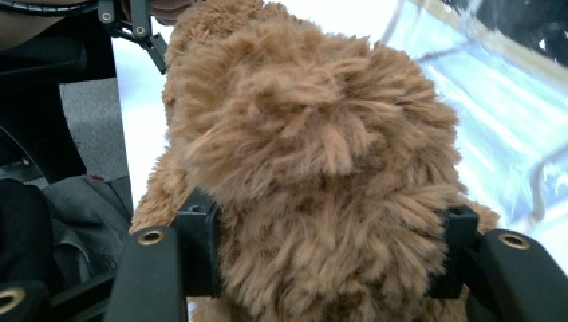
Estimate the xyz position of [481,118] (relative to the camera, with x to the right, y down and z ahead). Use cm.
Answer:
(22.7, -4.8, 33.2)

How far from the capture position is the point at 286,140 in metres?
0.071

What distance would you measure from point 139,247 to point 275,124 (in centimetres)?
4.1

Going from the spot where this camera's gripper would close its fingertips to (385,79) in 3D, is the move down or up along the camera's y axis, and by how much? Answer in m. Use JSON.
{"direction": "up", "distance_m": 0.029}

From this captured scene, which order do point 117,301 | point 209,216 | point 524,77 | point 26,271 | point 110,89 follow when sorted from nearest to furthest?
point 117,301 < point 209,216 < point 26,271 < point 524,77 < point 110,89

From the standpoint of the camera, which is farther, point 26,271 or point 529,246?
point 26,271

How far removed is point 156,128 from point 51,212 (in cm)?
18.8

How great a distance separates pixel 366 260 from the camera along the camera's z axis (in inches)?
2.70

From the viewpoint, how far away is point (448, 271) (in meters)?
0.073

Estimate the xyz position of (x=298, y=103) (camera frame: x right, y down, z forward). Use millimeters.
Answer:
(4, -14, 72)

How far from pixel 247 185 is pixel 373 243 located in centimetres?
3.3

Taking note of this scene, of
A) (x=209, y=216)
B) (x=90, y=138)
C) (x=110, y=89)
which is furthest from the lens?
(x=110, y=89)

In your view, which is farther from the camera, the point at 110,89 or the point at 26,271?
the point at 110,89

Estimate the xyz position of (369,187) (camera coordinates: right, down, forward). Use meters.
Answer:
(0.021, 0.007, 0.072)

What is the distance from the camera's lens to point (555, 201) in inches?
10.28

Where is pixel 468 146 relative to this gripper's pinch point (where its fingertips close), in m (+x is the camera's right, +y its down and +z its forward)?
(0.187, -0.021, 0.195)

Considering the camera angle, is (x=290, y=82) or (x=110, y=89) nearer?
(x=290, y=82)

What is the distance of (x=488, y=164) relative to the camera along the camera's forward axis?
292mm

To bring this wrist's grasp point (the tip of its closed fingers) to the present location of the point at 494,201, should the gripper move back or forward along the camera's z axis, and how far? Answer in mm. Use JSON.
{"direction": "forward", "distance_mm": 154}

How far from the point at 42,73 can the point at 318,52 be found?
0.454 metres

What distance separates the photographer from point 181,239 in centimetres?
7.0

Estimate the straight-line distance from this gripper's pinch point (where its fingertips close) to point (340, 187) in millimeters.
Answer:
41

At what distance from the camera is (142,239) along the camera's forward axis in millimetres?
66

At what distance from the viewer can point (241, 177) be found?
0.072 m

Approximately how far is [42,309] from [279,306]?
4.8 cm

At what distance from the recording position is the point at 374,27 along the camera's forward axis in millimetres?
474
